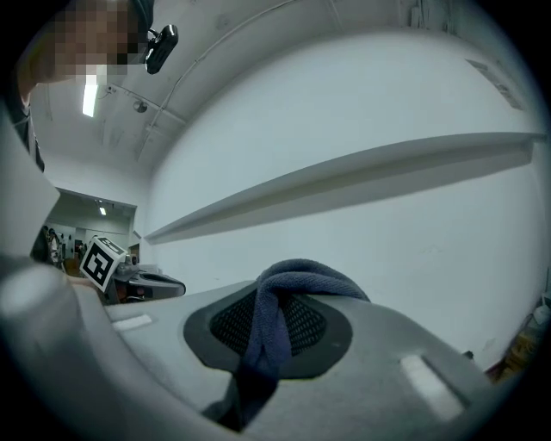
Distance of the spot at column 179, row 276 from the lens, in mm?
1228 millimeters

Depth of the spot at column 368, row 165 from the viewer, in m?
0.484 meters

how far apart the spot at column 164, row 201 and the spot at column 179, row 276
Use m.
0.919 meters

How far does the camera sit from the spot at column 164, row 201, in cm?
131.9 centimeters

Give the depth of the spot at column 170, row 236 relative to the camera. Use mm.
1456 millimeters

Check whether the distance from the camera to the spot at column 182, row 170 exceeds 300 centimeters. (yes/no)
no

